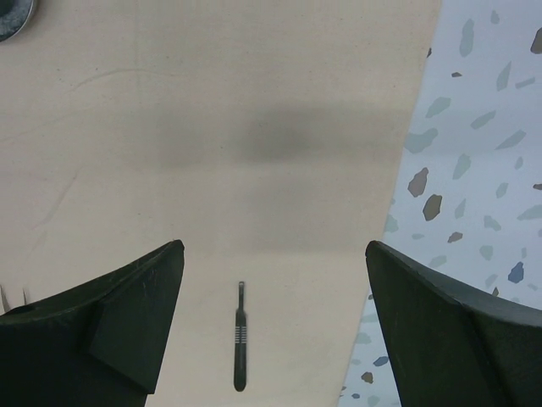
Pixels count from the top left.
[request] What distance separates the spot at (449, 101) from the camera? A rough figure will do. Say it as you would aloud.
[reply] one hundred ninety-two millimetres
[request] Guess how far the spot at (149, 189) is from the lens. A rough figure will do. Say it as you would aloud.
[reply] two hundred nine millimetres
[request] Tell me if the spot at (296, 101) is nearer to the camera than 400 millimetres. (Y/N)
[reply] Y
[request] What is the Euclidean distance between the spot at (311, 170) and the spot at (502, 393)? A rough figure will do. Say it as you would aloud.
[reply] one hundred fifty-seven millimetres
[request] How far apart, point to point, are the spot at (449, 101) and the spot at (403, 95)? A rough figure will do. Say it as you would aloud.
[reply] twenty-nine millimetres
[request] Would you say the spot at (311, 170) lies more than 160 millimetres from where the camera is? (Y/N)
[reply] Y
[request] How much distance lies between the spot at (149, 189) and the spot at (155, 101), point to point? A rough figure will do. Say it as you would aloud.
[reply] fifty-five millimetres
